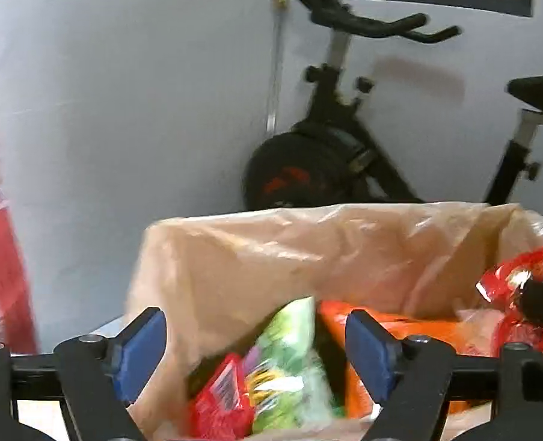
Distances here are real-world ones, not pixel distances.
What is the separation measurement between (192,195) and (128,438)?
1391mm

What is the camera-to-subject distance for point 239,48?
1450 mm

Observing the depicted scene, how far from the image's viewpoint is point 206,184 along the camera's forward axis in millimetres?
1473

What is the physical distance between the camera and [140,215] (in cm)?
127.4

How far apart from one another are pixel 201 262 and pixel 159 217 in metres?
1.079

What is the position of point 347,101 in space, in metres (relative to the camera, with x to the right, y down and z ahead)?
(0.222, -0.341, 1.259)

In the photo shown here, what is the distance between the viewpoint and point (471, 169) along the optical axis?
1.306m

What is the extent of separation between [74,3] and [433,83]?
3.502 feet

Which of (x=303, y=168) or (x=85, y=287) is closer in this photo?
(x=85, y=287)

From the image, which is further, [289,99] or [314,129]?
[289,99]

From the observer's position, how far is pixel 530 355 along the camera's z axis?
8.6cm

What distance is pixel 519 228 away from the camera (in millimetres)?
321

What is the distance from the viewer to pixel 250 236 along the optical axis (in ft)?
1.026

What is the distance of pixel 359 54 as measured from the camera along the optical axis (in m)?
1.440

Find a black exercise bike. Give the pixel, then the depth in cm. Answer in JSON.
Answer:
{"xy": [302, 166], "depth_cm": 136.8}

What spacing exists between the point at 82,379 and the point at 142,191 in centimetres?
123.8

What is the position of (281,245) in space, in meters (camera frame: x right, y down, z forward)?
(0.007, 0.018, 0.318)

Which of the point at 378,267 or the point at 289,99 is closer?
the point at 378,267
